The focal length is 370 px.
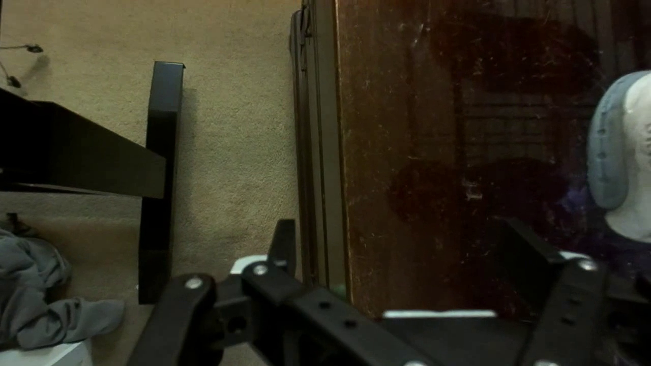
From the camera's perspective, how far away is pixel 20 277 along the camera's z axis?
92.4 centimetres

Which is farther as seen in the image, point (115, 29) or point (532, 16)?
point (115, 29)

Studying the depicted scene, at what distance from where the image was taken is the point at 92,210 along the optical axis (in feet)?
3.403

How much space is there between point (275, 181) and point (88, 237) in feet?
1.749

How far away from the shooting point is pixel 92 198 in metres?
1.041

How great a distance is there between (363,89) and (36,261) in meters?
1.034

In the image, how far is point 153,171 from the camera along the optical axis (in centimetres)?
85.5

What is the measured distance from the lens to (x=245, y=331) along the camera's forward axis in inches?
4.56

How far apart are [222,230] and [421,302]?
0.861m

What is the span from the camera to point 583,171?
360 mm

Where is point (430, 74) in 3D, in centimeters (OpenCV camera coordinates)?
(9.5, -10.3, 34.6)

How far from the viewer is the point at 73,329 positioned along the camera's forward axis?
0.957m

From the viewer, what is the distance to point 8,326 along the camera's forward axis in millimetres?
920

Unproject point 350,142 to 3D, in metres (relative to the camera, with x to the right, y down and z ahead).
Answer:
(0.019, -0.039, 0.331)

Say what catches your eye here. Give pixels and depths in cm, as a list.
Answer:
- dark wooden dresser (406, 127): 33.9 cm

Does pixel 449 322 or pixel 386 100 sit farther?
pixel 386 100

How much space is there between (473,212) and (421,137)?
0.083 m
